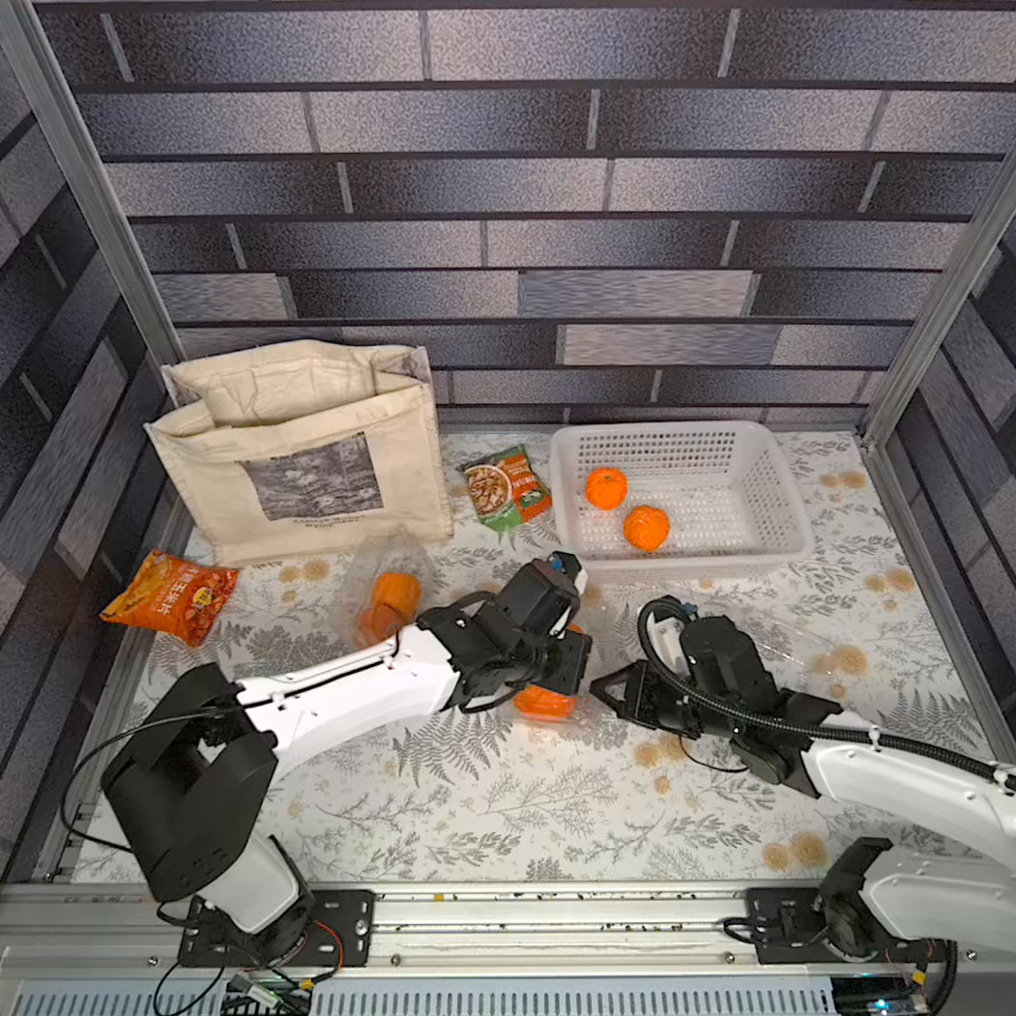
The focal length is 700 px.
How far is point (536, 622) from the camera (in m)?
0.67
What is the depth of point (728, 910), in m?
0.78
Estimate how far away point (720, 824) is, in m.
0.83
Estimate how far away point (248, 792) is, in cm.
43.4
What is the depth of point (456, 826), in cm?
83.3
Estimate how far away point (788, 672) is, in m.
0.95
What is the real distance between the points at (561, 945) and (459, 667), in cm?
38.7
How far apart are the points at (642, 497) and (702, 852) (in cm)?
52.2
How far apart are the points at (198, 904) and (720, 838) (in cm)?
59.2
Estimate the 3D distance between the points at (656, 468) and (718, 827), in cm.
54.1
